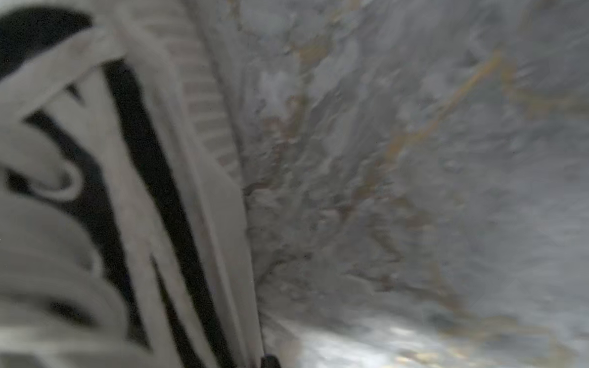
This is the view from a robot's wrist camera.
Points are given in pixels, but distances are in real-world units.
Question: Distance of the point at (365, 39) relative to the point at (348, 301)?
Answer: 7.2 centimetres

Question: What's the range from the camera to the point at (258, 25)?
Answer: 9.4 centimetres

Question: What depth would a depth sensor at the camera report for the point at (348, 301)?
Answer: 10.8 centimetres

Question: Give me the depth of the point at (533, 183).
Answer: 9.3 centimetres

